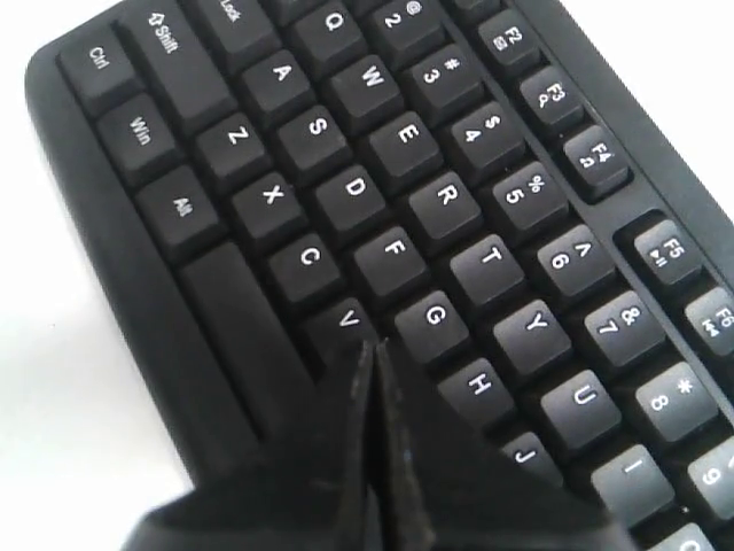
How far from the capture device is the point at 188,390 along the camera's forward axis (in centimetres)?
14.0

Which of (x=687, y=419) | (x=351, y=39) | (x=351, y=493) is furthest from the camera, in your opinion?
(x=351, y=39)

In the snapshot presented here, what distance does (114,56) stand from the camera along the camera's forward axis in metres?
0.15

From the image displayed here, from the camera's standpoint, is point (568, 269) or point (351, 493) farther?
point (568, 269)

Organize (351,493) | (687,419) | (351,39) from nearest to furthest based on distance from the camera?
(351,493), (687,419), (351,39)

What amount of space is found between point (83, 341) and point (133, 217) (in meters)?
0.04

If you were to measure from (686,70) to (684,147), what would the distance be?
2.4cm

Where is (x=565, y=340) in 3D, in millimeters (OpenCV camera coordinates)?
(47, 20, 132)

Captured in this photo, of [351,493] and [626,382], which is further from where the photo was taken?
[626,382]

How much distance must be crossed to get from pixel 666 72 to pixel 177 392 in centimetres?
16.1

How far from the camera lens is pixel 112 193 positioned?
5.88 inches

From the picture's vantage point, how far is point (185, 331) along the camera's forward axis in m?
0.14

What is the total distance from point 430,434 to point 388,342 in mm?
38

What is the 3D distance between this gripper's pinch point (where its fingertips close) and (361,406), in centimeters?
3.4

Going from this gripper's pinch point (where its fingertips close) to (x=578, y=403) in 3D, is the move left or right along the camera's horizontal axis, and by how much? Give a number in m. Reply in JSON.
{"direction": "right", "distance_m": 0.047}

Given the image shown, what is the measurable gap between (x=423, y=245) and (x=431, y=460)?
0.07 metres

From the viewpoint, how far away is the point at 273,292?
14.1cm

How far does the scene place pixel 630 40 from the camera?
16.6cm

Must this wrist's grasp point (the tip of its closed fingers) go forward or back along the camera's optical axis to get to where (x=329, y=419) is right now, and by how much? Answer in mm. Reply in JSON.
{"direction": "back", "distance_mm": 38}

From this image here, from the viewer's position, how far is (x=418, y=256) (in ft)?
0.45

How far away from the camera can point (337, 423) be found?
0.08 meters

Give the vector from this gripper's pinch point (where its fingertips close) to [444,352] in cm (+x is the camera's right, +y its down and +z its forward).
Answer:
(1.7, -1.0, 1.3)

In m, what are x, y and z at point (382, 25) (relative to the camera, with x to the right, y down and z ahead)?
(0.004, -0.060, 0.150)

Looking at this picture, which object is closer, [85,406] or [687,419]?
[687,419]

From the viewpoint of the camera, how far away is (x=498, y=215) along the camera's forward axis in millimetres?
140

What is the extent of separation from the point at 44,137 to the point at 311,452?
5.09 inches

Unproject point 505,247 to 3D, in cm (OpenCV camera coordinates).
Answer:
(3.4, -0.1, 13.7)
